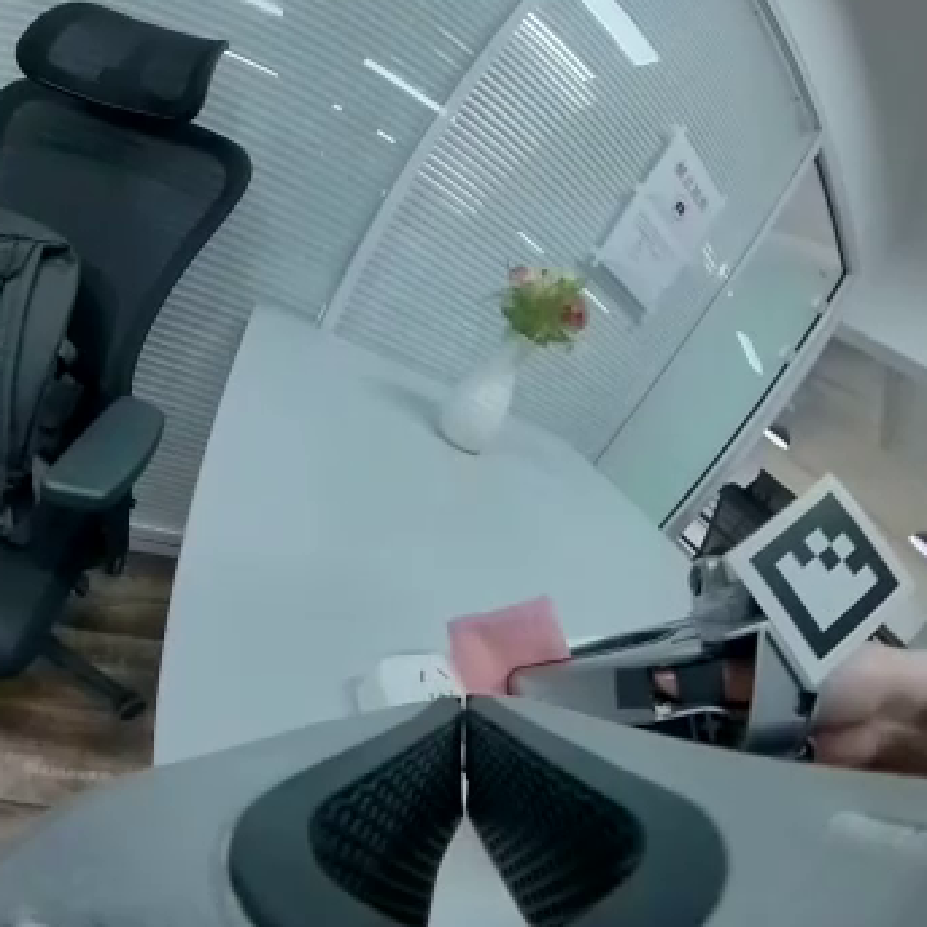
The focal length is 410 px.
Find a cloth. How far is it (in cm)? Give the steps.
Pixel: (521, 634)
Edges: (453, 663), (562, 634)
Size in the image = √((562 - 453)² + (663 - 634)²) = 113 px
True size ≈ 6.4 cm
Distance = focal length · true size / size in the image = 410 · 6.4 / 113 = 23.2 cm
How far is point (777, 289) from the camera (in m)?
1.452
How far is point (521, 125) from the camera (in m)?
0.743
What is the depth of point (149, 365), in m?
0.725
